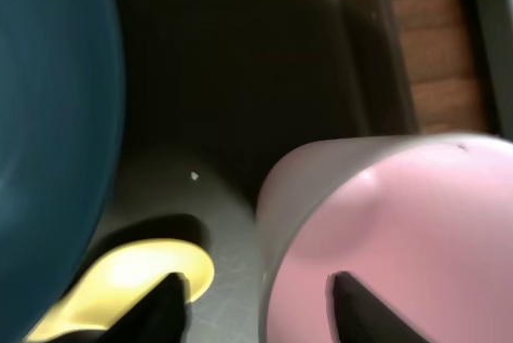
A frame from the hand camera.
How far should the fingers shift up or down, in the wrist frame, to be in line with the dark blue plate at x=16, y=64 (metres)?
Shift 0.049 meters up to line up.
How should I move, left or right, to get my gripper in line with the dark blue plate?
From what I can see, left.
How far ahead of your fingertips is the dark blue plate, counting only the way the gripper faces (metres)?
Close to 0.060 meters.
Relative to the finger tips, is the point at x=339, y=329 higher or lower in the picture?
The point at x=339, y=329 is lower in the picture.
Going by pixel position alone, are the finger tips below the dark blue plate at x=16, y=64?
Yes.
